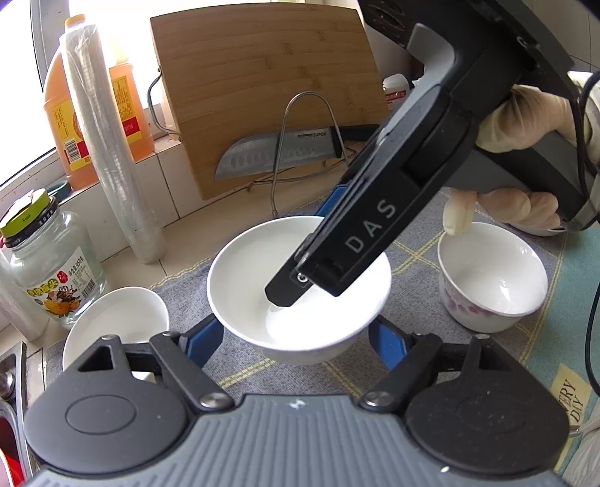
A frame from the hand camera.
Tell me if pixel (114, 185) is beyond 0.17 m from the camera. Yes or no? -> Yes.
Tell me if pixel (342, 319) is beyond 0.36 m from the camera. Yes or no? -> No.
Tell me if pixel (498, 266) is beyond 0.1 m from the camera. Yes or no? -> Yes.
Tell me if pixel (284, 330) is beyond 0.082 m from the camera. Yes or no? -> Yes.
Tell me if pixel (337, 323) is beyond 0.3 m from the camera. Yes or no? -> No.
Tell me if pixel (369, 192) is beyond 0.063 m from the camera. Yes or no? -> Yes.
